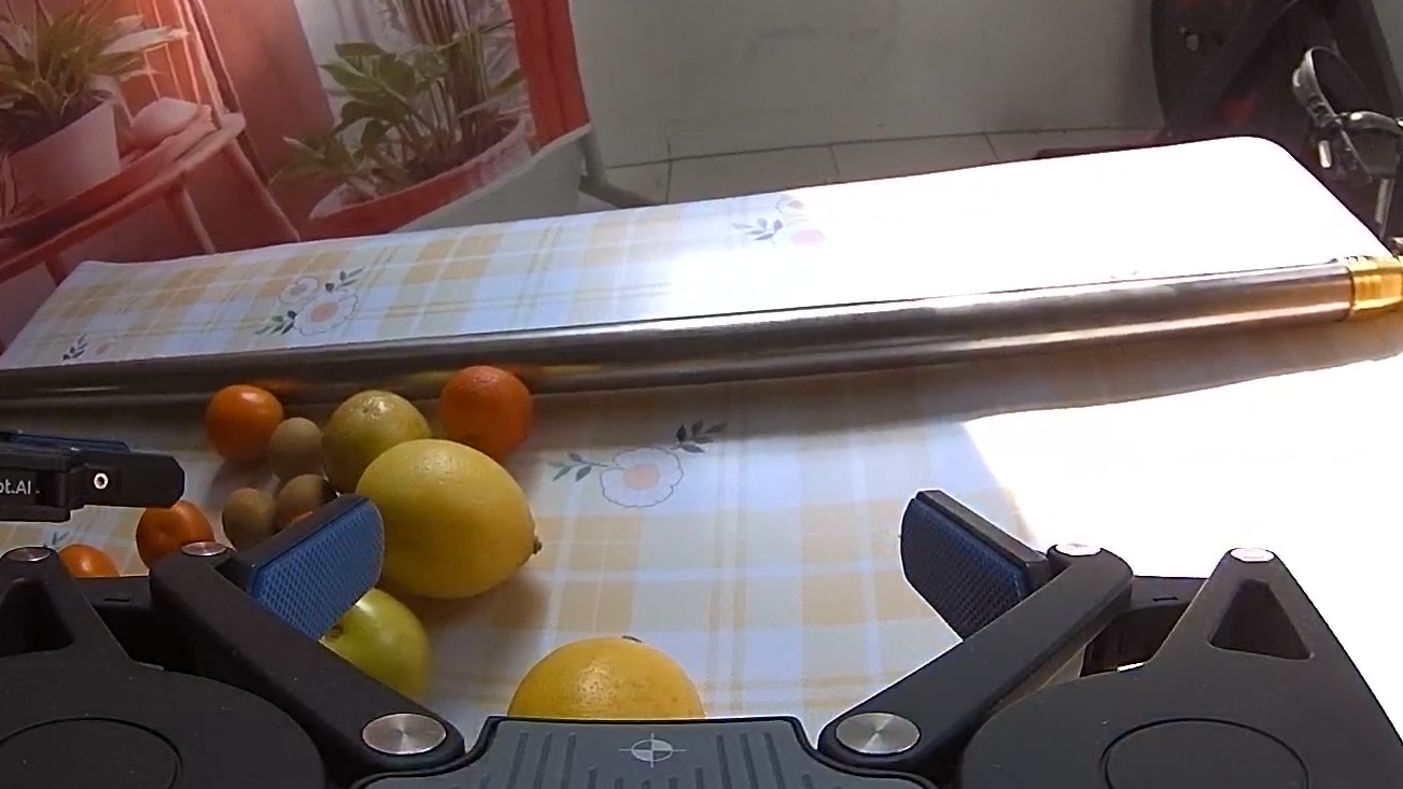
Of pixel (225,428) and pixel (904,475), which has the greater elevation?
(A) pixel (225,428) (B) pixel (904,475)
(A)

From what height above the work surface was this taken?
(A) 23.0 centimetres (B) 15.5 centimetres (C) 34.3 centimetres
(A)

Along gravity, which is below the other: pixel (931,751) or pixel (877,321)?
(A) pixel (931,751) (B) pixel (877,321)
(B)

